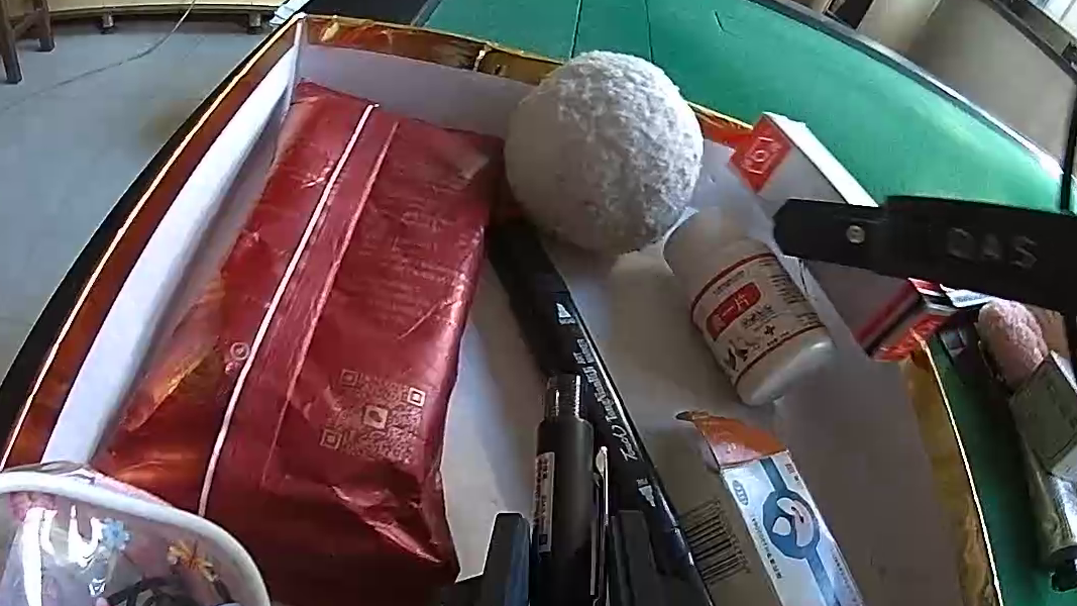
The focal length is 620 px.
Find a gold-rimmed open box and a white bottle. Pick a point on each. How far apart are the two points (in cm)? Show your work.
Gold-rimmed open box: at (278, 46), depth: about 16.7 cm
White bottle: at (757, 309), depth: about 16.7 cm
Difference in the image plane: about 17.3 cm
Depth difference = 16.7 - 16.7 = 0.0 cm
Total distance = sqrt(difference in the image plane^2 + depth difference^2) = sqrt(17.3^2 + 0.0^2) = 17.3 cm
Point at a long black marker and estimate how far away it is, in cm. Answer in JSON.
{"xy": [560, 319], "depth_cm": 16.7}
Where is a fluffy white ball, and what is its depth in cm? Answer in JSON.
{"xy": [606, 163], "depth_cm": 16.3}
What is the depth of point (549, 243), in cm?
19.3
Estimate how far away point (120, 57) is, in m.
1.26
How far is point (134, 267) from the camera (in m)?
0.11
